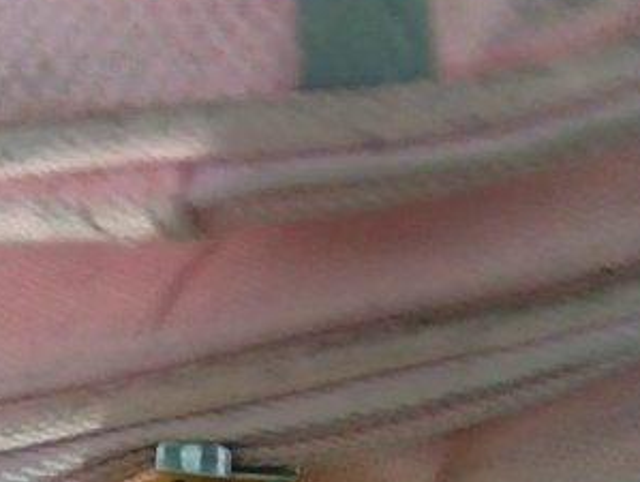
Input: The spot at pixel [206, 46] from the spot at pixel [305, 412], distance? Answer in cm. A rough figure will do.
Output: 4cm
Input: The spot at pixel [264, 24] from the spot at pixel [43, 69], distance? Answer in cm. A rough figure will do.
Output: 2cm
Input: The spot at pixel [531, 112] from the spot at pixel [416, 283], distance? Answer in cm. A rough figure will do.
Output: 2cm
